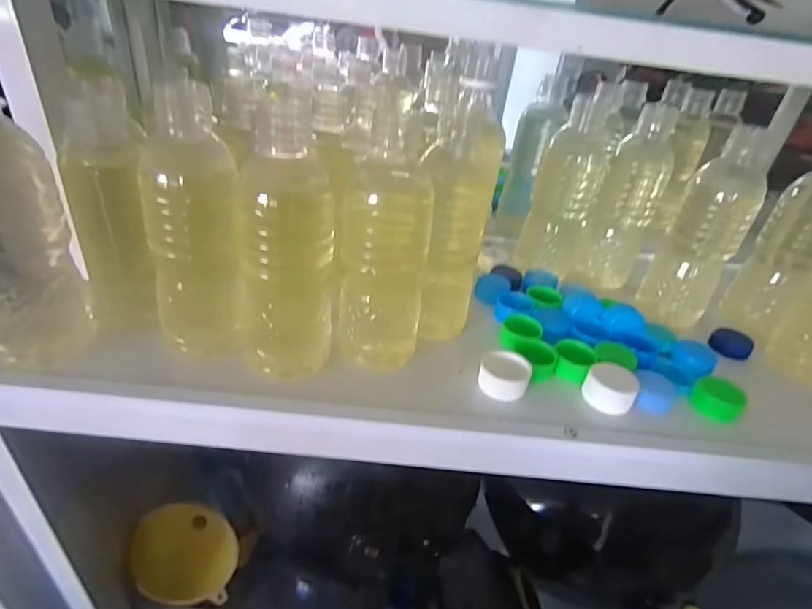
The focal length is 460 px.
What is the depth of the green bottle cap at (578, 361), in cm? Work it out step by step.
Edges: (575, 339), (575, 384)
Actual size ≈ 3.4 cm
Apparent size = 384 - 339 = 45 px
Depth = focal length * actual size / apparent size = 460 * 3.4 / 45 = 34.8 cm
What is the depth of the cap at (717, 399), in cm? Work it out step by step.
Edges: (691, 387), (744, 410)
Actual size ≈ 4.1 cm
Apparent size = sqrt((744 - 691)^2 + (410 - 387)^2) = 58 px
Depth = focal length * actual size / apparent size = 460 * 4.1 / 58 = 32.5 cm
